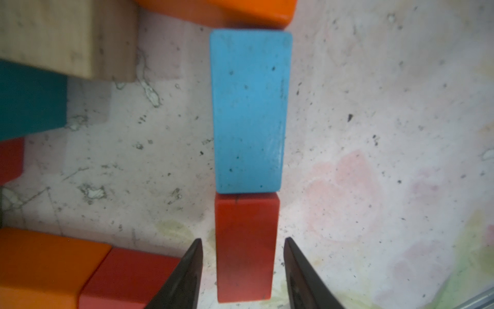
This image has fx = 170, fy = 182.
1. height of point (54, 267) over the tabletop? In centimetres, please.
1.8 cm
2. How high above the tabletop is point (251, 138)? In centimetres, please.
2.9 cm
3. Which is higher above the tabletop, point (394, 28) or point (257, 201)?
point (257, 201)
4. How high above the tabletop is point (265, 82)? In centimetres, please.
2.9 cm
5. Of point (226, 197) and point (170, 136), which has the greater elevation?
point (226, 197)
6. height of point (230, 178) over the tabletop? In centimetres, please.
2.9 cm
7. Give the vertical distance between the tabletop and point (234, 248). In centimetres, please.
2.9 cm
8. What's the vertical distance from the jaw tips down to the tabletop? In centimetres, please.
2.0 cm
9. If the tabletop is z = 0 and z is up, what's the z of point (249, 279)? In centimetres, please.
2.9 cm
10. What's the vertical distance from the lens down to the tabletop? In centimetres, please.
9.4 cm
